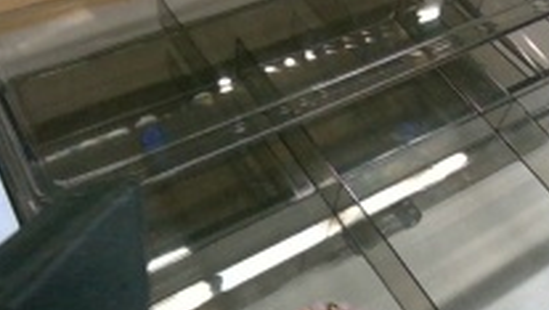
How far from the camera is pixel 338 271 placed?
0.244 meters

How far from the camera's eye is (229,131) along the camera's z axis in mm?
157

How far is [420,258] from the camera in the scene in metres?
0.249

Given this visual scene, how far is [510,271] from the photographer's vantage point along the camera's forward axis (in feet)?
0.803

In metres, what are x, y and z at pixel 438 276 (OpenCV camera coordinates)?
(0.072, 0.053, 0.243)

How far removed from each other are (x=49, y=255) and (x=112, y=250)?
0.038 ft

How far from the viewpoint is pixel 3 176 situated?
0.481 ft

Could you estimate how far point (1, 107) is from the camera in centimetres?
16.2

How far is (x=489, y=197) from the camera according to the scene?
0.881 feet

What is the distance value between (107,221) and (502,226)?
0.223 meters

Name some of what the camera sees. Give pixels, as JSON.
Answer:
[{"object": "organizer", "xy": [266, 41]}]

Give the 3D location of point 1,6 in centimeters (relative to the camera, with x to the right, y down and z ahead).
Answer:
(-10.0, -5.4, 22.8)

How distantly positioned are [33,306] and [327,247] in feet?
0.643

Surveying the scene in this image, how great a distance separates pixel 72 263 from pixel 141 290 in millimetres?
19

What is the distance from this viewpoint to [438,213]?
0.263 m
